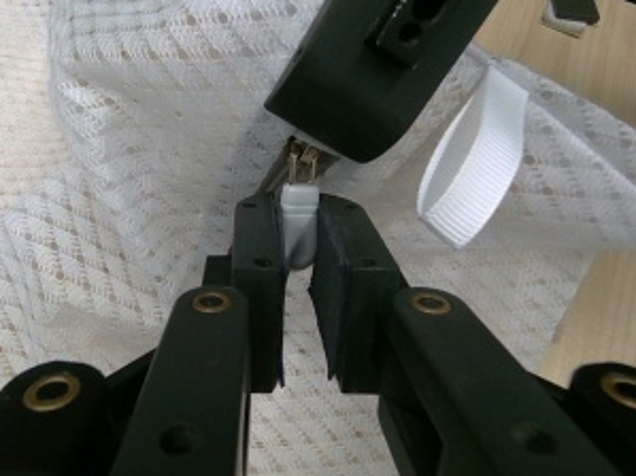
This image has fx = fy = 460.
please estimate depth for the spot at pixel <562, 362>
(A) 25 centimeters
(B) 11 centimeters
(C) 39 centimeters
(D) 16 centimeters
(D) 16 centimeters
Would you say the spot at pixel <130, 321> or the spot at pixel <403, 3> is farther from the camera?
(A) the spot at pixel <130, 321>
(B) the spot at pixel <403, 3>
(A) the spot at pixel <130, 321>
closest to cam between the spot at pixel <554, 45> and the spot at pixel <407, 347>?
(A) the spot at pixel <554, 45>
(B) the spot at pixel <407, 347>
(B) the spot at pixel <407, 347>
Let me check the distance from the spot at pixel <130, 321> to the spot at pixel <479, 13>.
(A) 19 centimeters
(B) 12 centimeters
(B) 12 centimeters
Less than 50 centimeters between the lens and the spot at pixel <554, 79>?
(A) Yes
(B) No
(A) Yes
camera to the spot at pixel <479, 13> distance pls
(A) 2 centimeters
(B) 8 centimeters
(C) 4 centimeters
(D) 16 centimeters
(B) 8 centimeters
